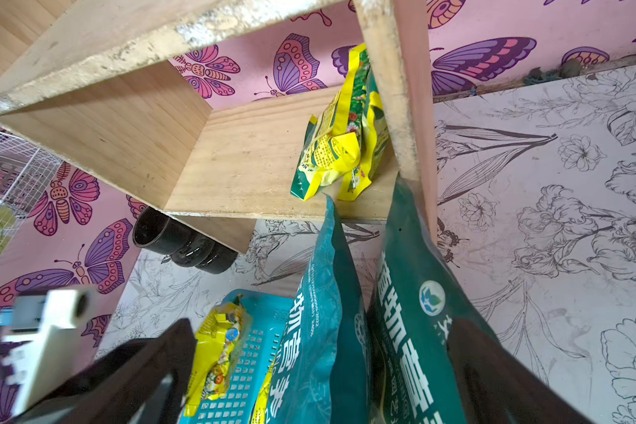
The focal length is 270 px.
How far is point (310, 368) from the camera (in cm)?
18.1
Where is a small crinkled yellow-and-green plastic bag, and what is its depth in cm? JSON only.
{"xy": [331, 154], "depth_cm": 22.9}
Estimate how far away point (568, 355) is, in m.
0.321
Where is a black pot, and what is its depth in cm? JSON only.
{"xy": [161, 234], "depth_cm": 44.2}
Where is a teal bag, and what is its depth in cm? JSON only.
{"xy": [320, 366], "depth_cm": 16.9}
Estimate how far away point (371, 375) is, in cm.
21.2
